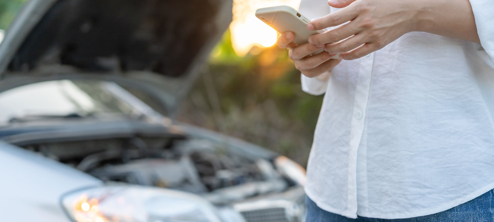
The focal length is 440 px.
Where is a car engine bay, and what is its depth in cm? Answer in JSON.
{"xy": [172, 166], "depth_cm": 155.2}
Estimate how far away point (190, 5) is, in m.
1.47
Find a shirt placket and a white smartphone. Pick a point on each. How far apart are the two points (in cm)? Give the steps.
Shirt placket: at (358, 125), depth ≈ 67.5 cm
White smartphone: at (288, 23), depth ≈ 64.7 cm
Gap in the image plane ≈ 18.9 cm
Depth gap = 67.5 − 64.7 = 2.8 cm
Straight-line distance = √(gap in the image plane² + depth gap²) = √(18.9² + 2.8²) = 19.1 cm
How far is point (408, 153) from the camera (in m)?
0.64
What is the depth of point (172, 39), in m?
1.64
